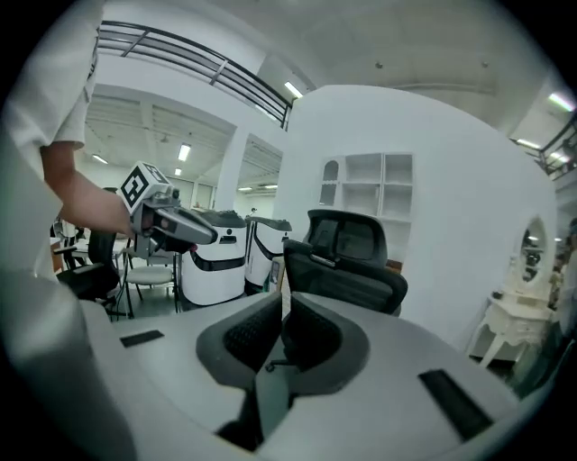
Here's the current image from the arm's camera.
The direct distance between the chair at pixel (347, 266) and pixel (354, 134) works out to 180 cm.
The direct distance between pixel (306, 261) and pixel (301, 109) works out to 294 cm.
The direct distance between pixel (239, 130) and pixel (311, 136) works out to 113 cm.
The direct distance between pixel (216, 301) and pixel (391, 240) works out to 169 cm.
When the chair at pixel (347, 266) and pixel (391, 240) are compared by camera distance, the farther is pixel (391, 240).
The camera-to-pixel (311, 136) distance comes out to 196 cm.
